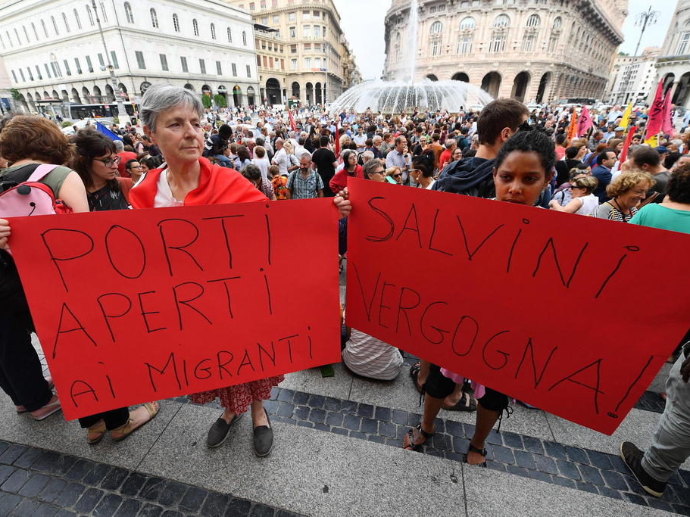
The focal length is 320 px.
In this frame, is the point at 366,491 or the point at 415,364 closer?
the point at 366,491

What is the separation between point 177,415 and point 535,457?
2709 millimetres

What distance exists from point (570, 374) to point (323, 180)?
5278 mm

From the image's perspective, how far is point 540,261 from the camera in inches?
58.3

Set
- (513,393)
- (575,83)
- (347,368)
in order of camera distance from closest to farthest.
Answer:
(513,393), (347,368), (575,83)

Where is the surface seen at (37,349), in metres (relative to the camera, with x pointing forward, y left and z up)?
(3.23, 3.28, -0.97)

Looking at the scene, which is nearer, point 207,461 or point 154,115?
point 154,115

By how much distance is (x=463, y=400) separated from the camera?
8.78ft

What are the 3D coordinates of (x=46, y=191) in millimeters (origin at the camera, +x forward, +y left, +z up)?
(1637, 1612, 360)

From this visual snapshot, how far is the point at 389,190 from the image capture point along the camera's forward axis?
1652mm

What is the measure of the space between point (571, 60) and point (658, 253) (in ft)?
240

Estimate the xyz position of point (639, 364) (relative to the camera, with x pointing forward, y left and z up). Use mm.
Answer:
(1460, -1286, -464)

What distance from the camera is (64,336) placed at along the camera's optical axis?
5.10 feet

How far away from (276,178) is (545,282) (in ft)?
17.2

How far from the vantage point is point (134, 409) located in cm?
252

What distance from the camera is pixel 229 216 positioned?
155 cm

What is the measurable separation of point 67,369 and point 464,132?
16.8 meters

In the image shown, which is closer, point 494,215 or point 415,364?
point 494,215

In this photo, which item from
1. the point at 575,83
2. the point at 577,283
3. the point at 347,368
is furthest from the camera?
the point at 575,83

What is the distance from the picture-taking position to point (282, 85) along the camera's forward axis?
65.2 meters

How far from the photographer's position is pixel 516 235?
1.48 m

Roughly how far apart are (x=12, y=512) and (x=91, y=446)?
465 millimetres

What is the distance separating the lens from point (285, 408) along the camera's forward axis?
8.63 ft
